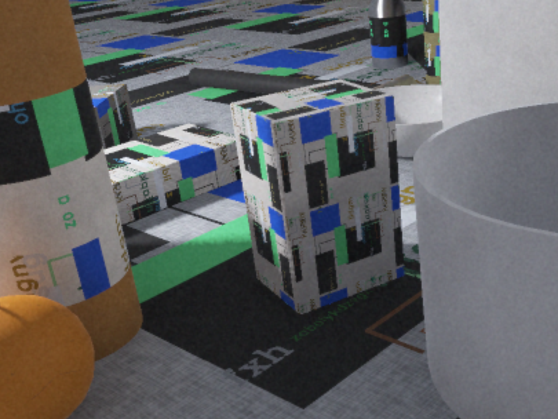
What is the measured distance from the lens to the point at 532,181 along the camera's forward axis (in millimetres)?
456

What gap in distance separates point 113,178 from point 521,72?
1.115 feet

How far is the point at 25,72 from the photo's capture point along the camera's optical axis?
15.61 inches

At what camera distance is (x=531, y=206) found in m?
0.461

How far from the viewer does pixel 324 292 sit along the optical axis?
0.478 m

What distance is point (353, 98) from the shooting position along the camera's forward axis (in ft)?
1.512

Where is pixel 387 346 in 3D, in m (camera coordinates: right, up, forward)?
(0.062, -0.079, 0.429)

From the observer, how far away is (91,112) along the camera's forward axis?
43.9 centimetres

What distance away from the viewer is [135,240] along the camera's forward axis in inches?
24.31

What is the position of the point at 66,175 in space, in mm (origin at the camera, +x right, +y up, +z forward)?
(-111, 17, 422)

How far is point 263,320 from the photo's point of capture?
47.6cm
